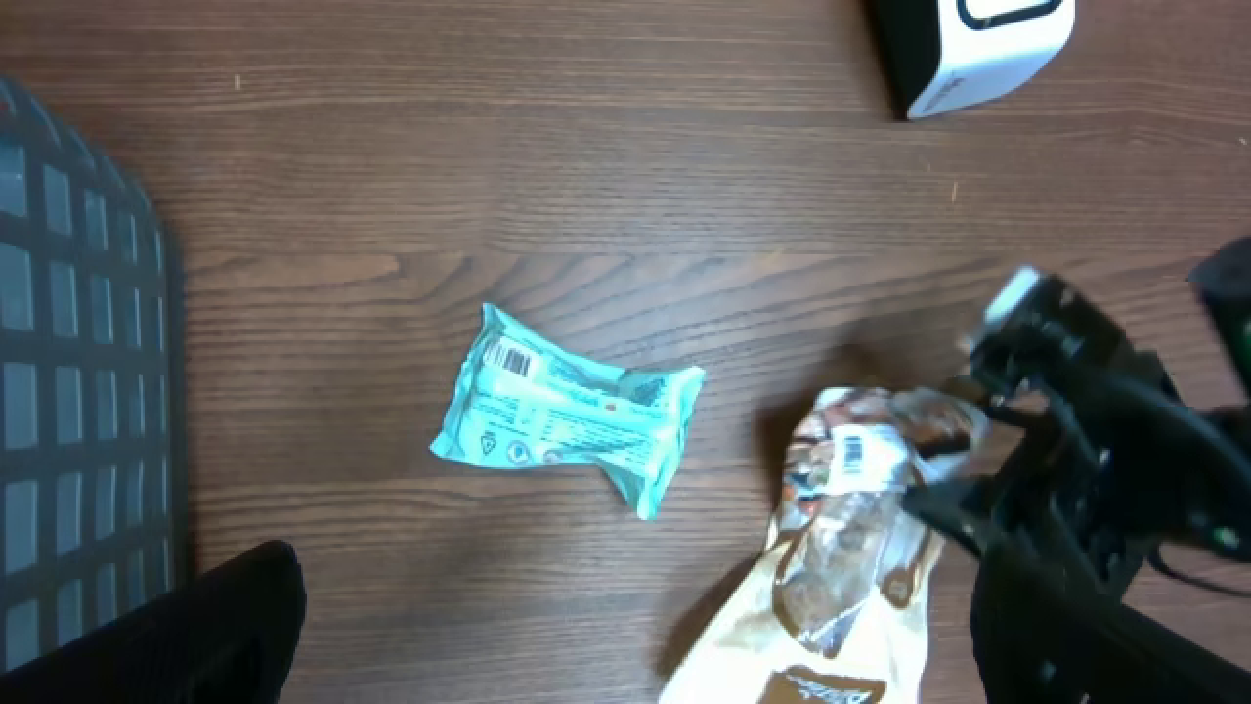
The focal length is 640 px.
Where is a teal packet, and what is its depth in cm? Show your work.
Position in the image: (550, 407)
Opposite edges: (458, 377), (682, 446)
Span in pixels = sqrt((682 - 458)**2 + (446 - 377)**2) = 234 px
Actual span ~ 12.6 cm
Distance from the camera = focal length * actual span / span in pixels = 640 * 12.6 / 234 = 34.5 cm
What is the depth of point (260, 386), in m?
0.335
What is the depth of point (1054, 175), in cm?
42.2
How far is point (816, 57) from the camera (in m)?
0.401
